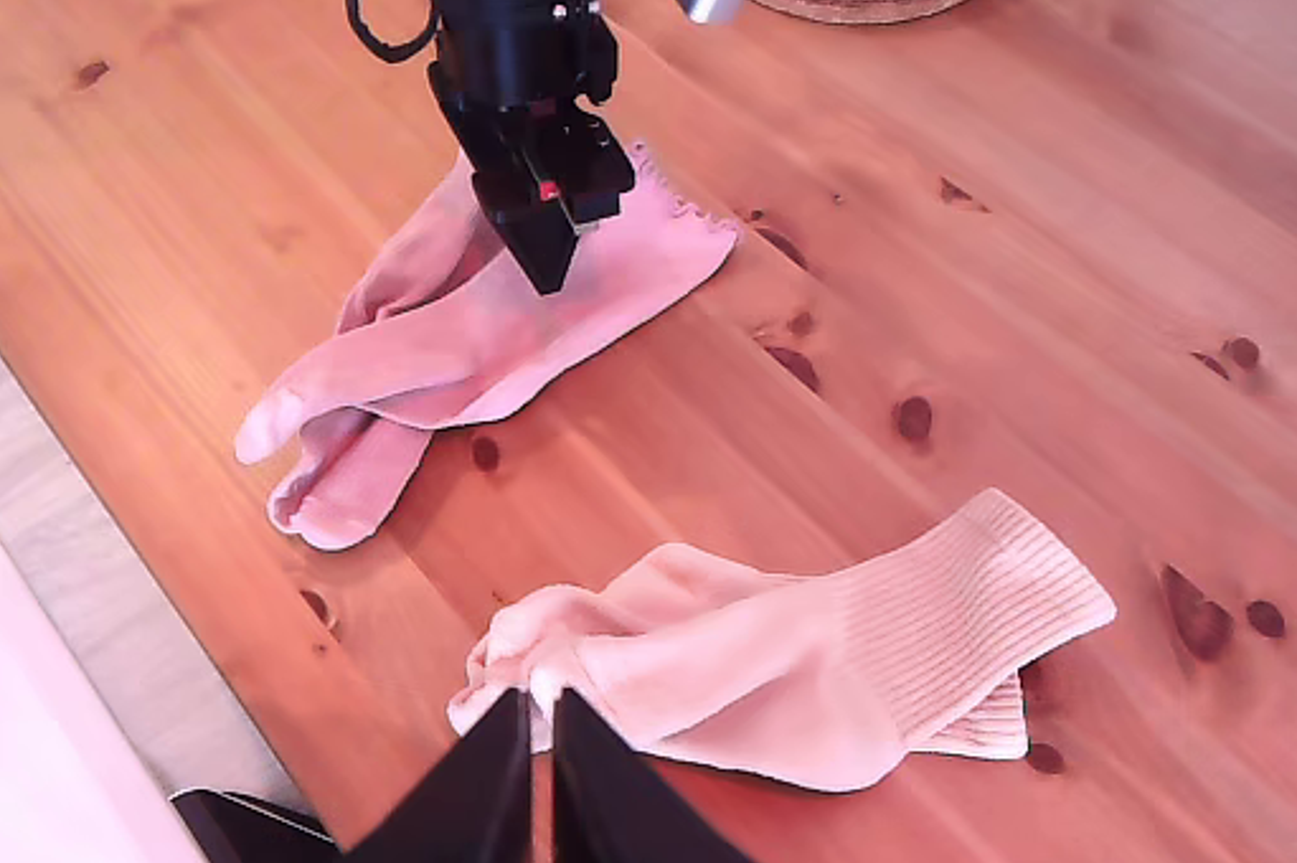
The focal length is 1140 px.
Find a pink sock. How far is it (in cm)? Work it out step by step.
Location: (805, 681)
Opposite edges: (453, 720), (1114, 607)
Size in the image = sqrt((1114 - 453)**2 + (720 - 607)**2) = 671 px
Real size ~ 23.6 cm
Distance = focal length * real size / size in the image = 1140 * 23.6 / 671 = 40.1 cm
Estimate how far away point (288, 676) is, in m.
0.445
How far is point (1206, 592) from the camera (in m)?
0.447
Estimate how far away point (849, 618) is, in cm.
42.9
